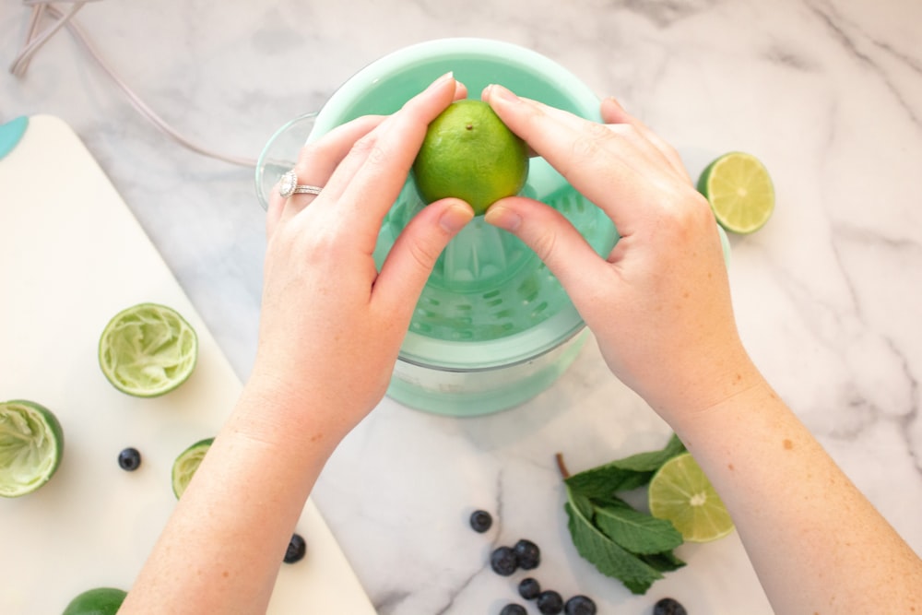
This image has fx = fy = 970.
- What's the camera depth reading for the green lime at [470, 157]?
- roughly 409mm
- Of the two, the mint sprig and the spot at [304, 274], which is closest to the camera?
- the spot at [304, 274]
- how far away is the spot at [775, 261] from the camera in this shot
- roughly 601mm
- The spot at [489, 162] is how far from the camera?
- roughly 412mm
